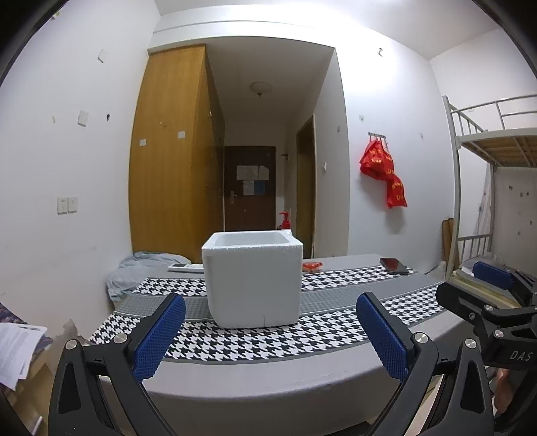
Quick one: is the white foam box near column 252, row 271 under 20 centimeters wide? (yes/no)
Yes
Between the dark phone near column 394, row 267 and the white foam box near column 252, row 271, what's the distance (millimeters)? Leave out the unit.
562
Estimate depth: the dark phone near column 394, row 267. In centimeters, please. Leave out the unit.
64.0
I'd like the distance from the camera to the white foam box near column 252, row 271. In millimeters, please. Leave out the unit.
347
